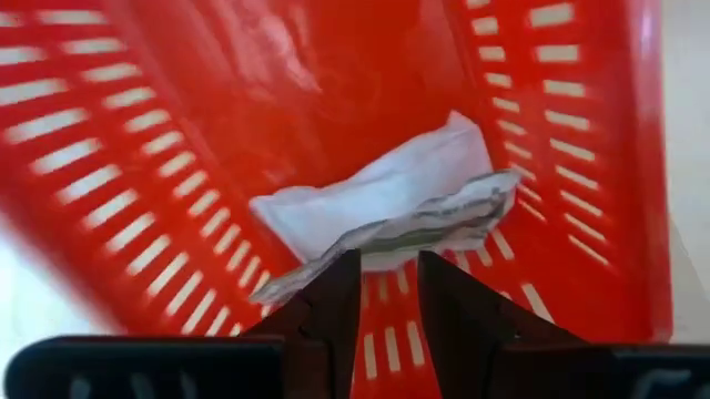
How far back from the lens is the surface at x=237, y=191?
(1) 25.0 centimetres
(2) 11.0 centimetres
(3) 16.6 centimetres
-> 3
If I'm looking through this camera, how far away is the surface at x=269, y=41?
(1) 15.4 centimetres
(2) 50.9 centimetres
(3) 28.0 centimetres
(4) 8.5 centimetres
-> 1
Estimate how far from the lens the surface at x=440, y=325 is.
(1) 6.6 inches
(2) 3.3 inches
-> 2
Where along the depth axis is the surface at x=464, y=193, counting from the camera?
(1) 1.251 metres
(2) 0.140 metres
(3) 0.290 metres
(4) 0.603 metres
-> 2
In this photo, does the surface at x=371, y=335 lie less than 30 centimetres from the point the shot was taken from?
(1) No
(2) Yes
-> 2
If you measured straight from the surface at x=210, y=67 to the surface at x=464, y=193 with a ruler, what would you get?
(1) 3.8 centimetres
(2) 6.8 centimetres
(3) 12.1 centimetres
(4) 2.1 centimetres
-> 3
